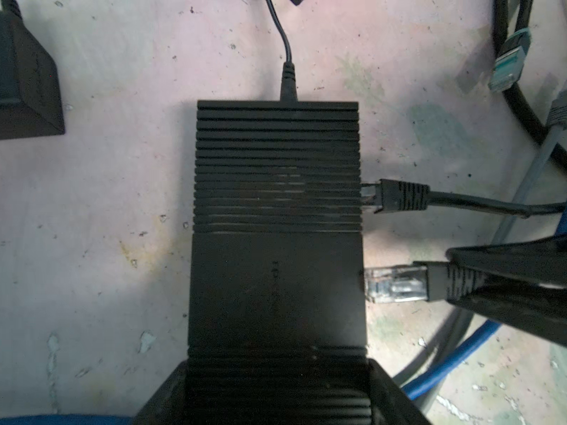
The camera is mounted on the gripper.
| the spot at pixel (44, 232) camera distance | 10 cm |
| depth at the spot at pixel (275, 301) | 9 cm |
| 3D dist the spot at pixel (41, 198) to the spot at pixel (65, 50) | 7 cm |
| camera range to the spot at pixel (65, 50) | 12 cm |
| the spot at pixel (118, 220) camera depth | 11 cm |
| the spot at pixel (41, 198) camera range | 10 cm |
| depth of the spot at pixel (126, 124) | 12 cm |
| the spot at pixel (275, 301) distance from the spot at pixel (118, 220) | 8 cm |
